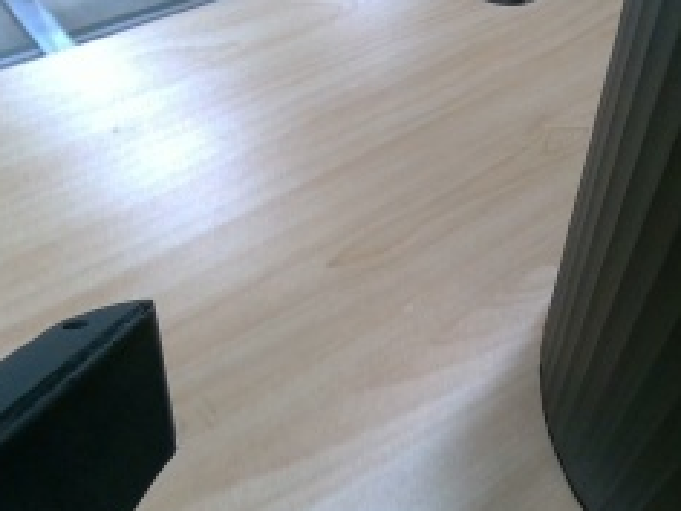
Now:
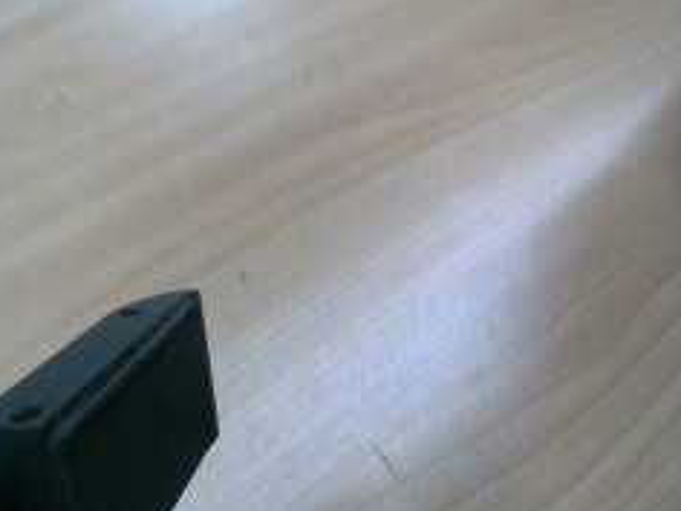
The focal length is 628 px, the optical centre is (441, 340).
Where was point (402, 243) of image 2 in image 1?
out of view
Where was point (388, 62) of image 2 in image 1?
[266, 410]
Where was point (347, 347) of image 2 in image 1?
out of view
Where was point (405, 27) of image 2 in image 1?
[287, 370]
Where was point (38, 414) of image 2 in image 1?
on the gripper
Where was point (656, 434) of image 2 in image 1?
out of view
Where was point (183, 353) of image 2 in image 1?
on the gripper
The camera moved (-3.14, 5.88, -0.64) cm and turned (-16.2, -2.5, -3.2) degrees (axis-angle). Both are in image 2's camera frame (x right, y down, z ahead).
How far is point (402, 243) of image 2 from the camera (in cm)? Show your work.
In image 1: out of view, so can't triangulate
Estimated depth ≈ 19.8 cm
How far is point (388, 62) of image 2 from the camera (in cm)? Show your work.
In image 1: (266, 410)
Lens distortion: small
With the camera's turn undone = (266, 410) rotated by (16.2, 2.5, 3.2) degrees = (295, 222)
Disparity in y = 222 - 62 = 160 px
Pixels from centre = 222 - 340 = -118 px
Depth = (focal length · move down - pixels from centre · move ahead) / disparity = (628 · 5.88 - (-118) · (-0.64)) / 160 = (3692.64 - 75.52) / 160 = 3617.12 / 160 = 22.6 cm
